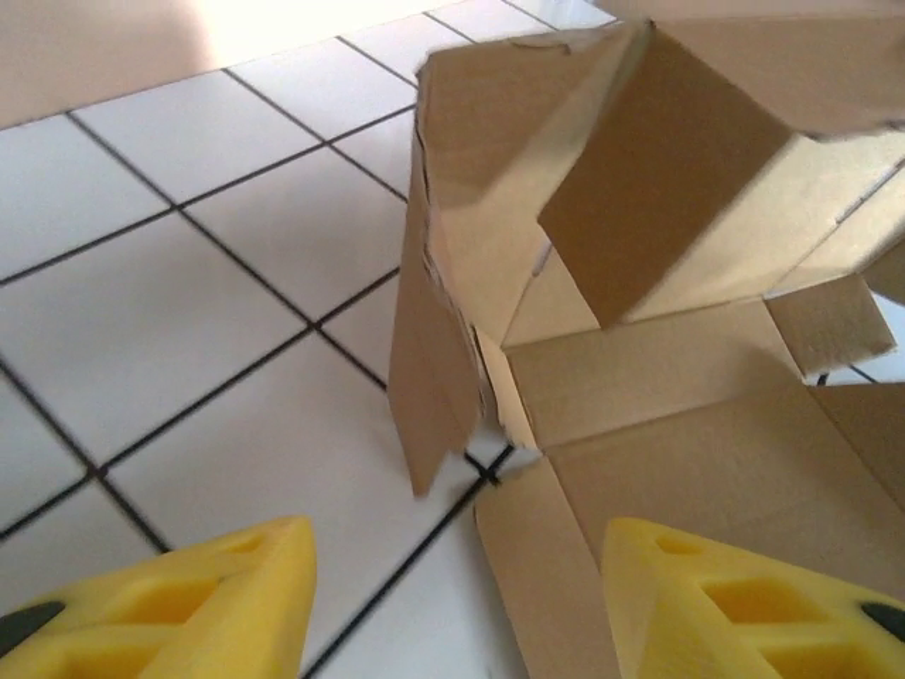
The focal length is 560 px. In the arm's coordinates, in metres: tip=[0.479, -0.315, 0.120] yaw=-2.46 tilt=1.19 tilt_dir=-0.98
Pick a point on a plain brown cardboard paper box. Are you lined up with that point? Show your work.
Plain brown cardboard paper box: at (624, 184)
Going straight down, the gripper lands at: (385, 673)
Offset right in the picture ≈ 0.037 m
Offset up in the picture ≈ 0.082 m
Picture right, in the arm's axes = (cos(yaw), sin(yaw)) = (cos(-2.46), sin(-2.46)) = (-0.777, -0.630)
Picture up, in the arm's axes = (-sin(yaw), cos(yaw)) = (0.630, -0.777)
Move = offset right × picture right + offset up × picture up = 0.037 × (-0.777, -0.630) + 0.082 × (0.630, -0.777) = (0.023, -0.087) m
New position = tip + move = (0.479, -0.315) + (0.023, -0.087) = (0.502, -0.402) m
Length of the move = √(0.023² + (-0.087)²) = 0.090 m
Lined up (within 0.02 m)? 0.090 ≥ 0.02, so no
